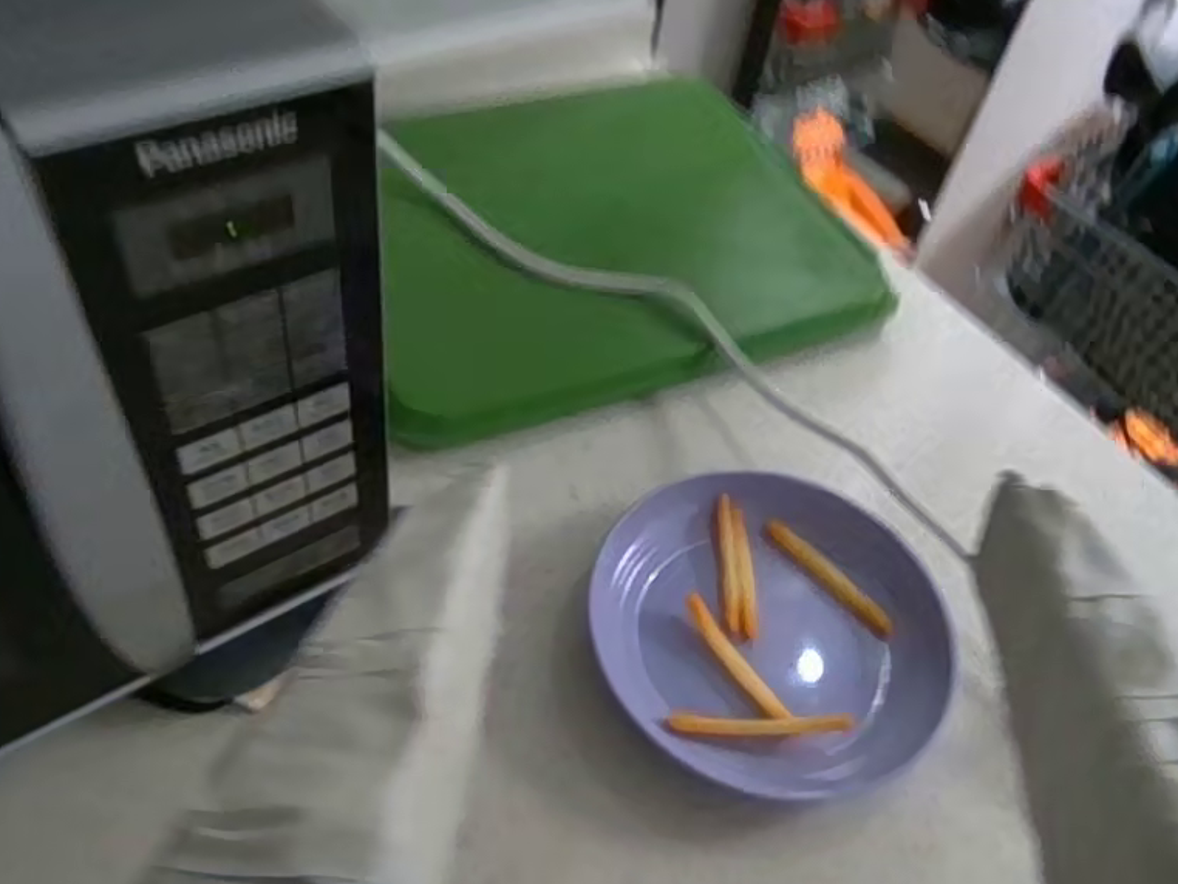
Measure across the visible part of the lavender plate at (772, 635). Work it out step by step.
Real size ≈ 20.1 cm
Opposite edges: (596, 565), (946, 705)
Size in the image = √((946 - 596)² + (705 - 565)²) = 377 px
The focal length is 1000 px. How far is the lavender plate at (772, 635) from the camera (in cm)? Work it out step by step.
Depth = focal length × real size / size in the image = 1000 × 20.1 / 377 = 53.3 cm
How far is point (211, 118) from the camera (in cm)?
26.6
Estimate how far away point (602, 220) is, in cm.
70.6
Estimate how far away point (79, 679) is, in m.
0.412
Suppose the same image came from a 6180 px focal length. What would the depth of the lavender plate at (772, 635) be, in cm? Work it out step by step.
Depth = focal length × real size / size in the image = 6180 × 20.1 / 377 = 329.5 cm
